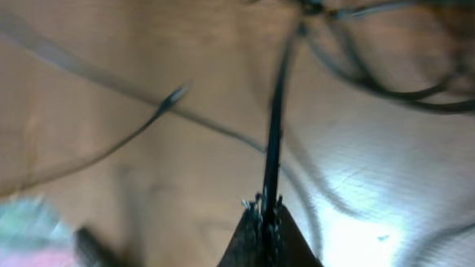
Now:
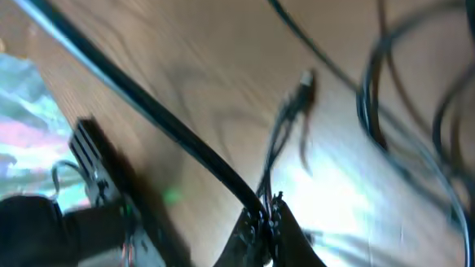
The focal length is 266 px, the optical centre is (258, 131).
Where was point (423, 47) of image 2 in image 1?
[220, 105]
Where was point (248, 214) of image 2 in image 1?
on the gripper
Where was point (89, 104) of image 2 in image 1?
[80, 217]
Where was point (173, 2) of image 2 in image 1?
[102, 124]
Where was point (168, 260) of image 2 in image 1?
out of view
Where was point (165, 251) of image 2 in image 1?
out of view
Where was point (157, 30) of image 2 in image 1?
[100, 146]
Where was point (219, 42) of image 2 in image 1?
[132, 141]
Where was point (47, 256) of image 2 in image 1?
out of view
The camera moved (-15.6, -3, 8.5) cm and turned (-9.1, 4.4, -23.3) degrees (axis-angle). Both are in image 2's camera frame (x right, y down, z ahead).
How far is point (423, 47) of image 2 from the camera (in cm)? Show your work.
Match in image 1: (220, 105)
Lens distortion: small
Without the rotation = (220, 105) rotated by (9.1, -4.4, 23.3) degrees = (221, 44)
Shift in x = 221 - 423 = -202 px
Pixels from centre = 221 - 258 = -37 px
Depth = (focal length * move right - pixels from centre * move ahead) / shift = (266 * (-15.6) - (-37) * 8.5) / (-202) = (-4149.6 - (-314.5)) / (-202) = -3835.1 / (-202) = 19.0 cm
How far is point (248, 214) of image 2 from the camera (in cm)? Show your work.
Match in image 1: it moves with the camera, so can't triangulate
Depth: about 8.6 cm
